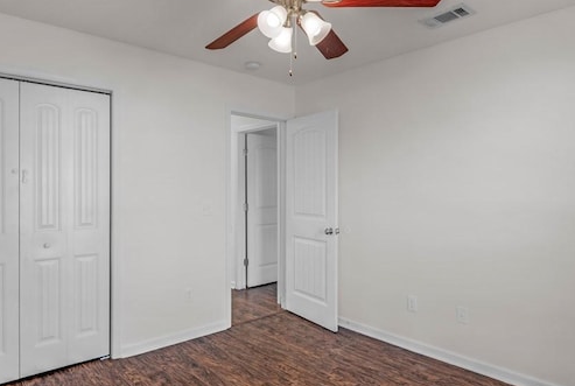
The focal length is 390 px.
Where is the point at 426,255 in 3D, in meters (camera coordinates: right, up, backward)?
(1.12, -0.51, -3.25)

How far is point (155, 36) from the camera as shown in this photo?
9.58ft

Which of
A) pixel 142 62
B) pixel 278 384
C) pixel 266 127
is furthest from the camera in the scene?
pixel 266 127

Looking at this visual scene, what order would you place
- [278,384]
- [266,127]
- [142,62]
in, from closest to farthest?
1. [278,384]
2. [142,62]
3. [266,127]

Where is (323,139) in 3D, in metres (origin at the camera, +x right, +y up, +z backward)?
(0.35, 0.52, -3.84)

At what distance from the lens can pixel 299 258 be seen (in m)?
4.12

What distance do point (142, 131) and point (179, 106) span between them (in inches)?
16.2

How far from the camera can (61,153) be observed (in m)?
2.78

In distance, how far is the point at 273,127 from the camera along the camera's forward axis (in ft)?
16.5

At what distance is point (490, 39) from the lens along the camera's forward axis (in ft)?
9.47

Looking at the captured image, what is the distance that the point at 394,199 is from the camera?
346 centimetres

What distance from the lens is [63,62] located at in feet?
9.04

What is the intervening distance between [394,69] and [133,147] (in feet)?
7.54

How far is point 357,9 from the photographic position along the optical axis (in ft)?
8.26

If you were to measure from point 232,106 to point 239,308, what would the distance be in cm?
220

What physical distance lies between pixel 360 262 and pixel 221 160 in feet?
5.33

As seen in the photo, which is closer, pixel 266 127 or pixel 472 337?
pixel 472 337

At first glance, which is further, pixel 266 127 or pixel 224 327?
pixel 266 127

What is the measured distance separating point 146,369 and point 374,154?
258 cm

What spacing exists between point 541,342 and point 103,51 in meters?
3.72

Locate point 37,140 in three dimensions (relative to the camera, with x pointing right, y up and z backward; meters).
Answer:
(-1.75, 0.37, -2.67)

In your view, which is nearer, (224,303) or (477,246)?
(477,246)

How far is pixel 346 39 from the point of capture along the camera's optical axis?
3022mm
